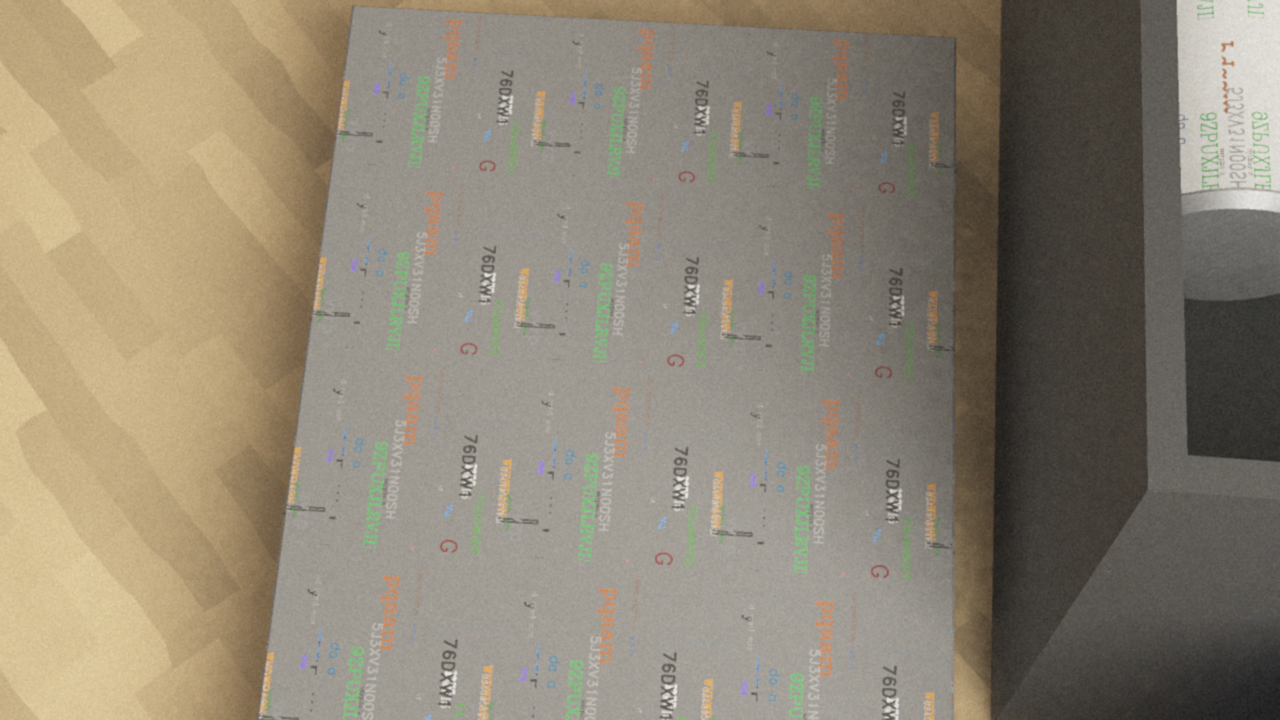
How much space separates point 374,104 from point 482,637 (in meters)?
0.179

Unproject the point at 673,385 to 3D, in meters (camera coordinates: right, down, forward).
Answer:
(0.010, 0.008, 0.635)

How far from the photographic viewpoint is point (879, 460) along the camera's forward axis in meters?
0.626

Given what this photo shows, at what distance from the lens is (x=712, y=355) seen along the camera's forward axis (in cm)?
63.9

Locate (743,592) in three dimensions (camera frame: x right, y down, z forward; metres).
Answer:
(0.030, 0.067, 0.610)

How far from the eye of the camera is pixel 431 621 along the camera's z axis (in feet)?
1.990

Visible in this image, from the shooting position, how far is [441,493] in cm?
62.2

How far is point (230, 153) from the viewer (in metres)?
0.730

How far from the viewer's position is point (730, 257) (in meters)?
0.652

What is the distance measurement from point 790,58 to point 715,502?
0.153m

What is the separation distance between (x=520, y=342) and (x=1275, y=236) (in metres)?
0.235

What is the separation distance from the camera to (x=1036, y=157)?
64.2 cm

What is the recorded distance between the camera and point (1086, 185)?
55.1cm

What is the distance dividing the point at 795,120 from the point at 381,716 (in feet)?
0.744

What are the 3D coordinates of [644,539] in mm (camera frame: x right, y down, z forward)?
(1, 52, 616)

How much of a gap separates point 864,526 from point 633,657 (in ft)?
0.255

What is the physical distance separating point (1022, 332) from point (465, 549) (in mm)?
181

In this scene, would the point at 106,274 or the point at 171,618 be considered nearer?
the point at 171,618

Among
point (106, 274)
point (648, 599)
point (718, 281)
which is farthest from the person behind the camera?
point (106, 274)

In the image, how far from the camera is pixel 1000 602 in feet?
2.131

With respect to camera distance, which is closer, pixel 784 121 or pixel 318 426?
pixel 318 426

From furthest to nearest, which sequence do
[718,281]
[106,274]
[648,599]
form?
[106,274], [718,281], [648,599]

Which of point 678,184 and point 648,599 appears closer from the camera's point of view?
point 648,599
